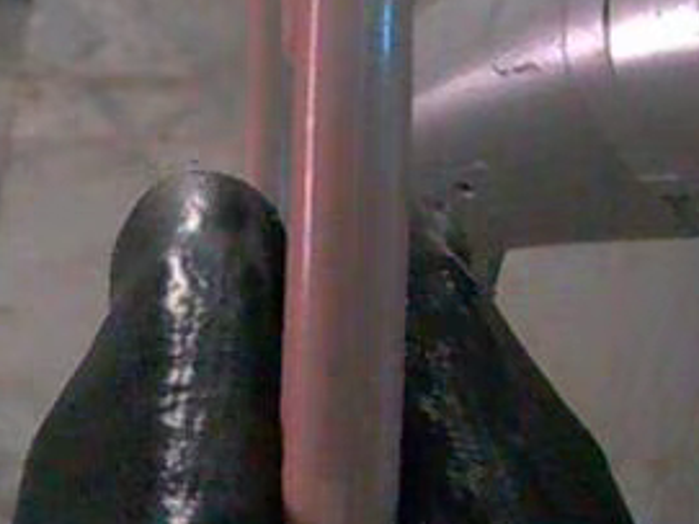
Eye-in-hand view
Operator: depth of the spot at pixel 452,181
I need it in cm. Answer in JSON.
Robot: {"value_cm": 30.1}
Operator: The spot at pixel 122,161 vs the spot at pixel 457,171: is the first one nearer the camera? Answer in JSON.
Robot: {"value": false}
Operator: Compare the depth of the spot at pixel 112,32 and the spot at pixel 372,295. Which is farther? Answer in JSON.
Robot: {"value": "spot at pixel 112,32"}
